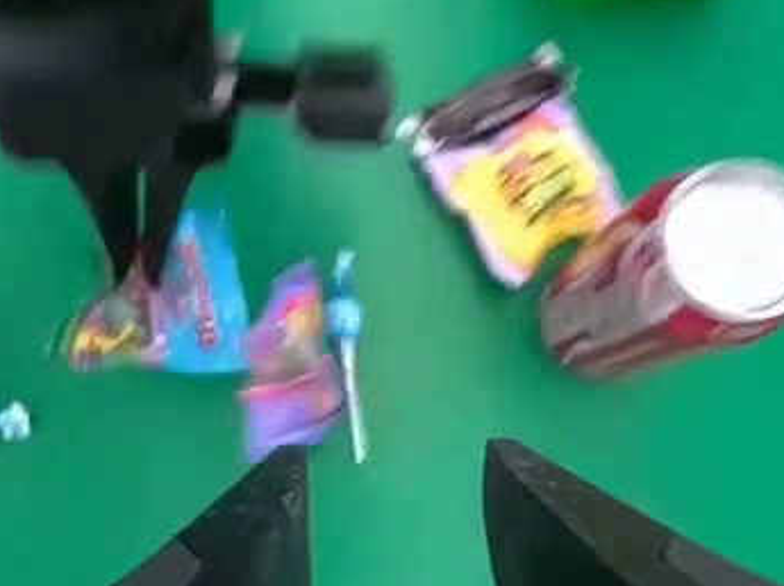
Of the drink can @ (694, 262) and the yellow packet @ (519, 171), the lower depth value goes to the drink can.
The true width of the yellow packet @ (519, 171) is 7.9 cm.
